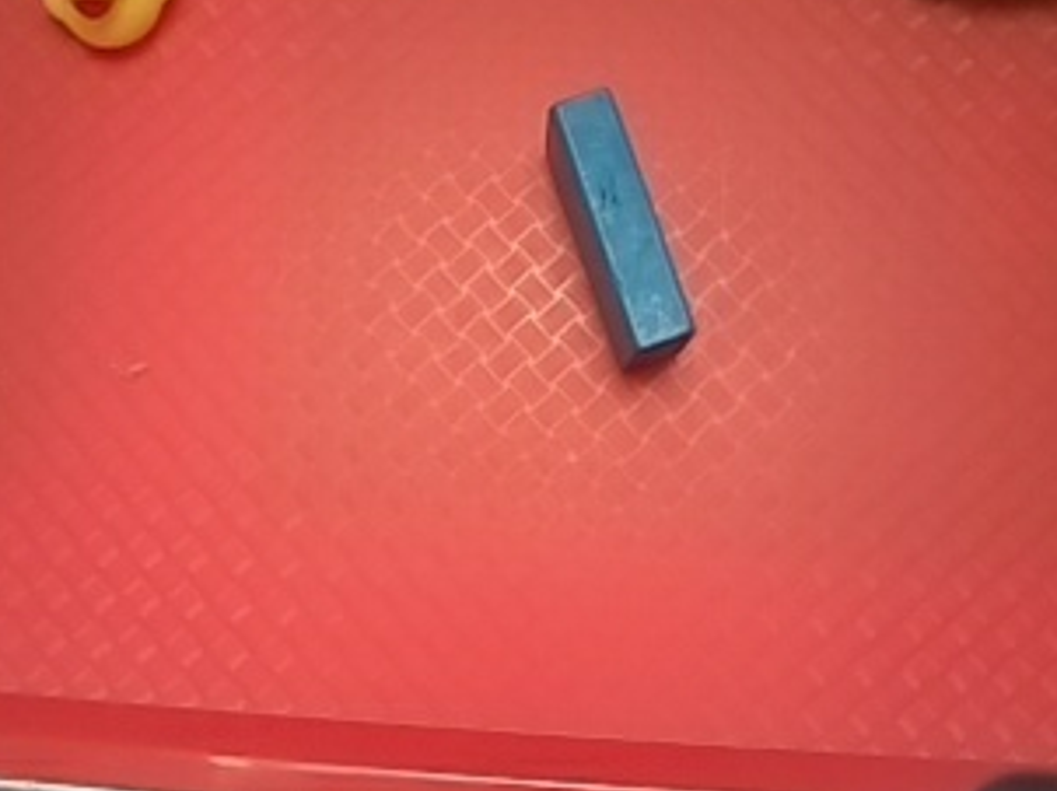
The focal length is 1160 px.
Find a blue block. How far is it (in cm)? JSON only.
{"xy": [617, 225], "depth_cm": 28.2}
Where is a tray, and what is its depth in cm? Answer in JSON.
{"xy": [547, 701], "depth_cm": 29.7}
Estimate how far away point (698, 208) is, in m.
0.309
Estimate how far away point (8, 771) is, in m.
0.291
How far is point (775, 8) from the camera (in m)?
0.314
